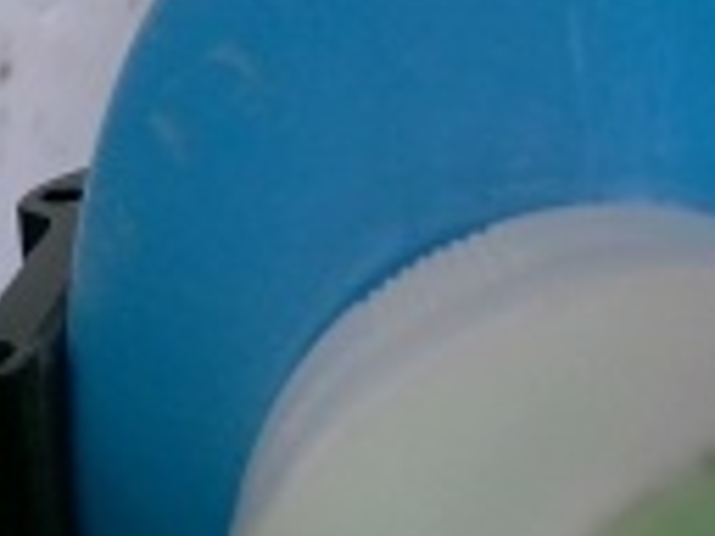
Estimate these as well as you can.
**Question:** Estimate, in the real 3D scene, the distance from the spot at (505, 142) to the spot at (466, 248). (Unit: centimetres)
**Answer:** 1.1

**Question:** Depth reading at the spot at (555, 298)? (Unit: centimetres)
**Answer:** 5.8

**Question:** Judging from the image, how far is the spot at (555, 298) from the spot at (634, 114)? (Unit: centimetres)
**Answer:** 2.3

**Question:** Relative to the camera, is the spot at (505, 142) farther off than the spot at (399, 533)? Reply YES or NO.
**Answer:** YES.

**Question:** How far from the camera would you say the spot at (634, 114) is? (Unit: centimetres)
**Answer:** 7.7

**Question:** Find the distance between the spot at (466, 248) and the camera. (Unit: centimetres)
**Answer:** 6.7

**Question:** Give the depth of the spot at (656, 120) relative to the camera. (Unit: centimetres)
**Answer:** 7.7

